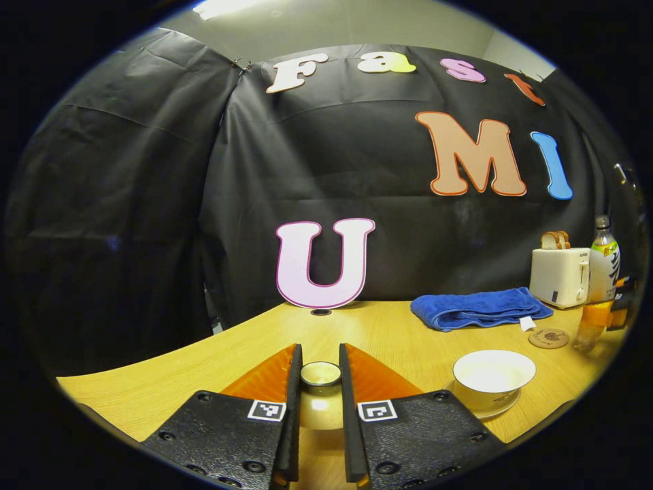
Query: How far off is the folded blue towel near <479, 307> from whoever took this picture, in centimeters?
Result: 35.9
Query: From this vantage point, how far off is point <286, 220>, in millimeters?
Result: 737
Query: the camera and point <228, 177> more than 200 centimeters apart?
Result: No
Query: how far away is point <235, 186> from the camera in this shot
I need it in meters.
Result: 0.811
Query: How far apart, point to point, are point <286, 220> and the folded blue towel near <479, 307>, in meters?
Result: 0.644
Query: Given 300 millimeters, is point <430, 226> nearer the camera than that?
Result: No
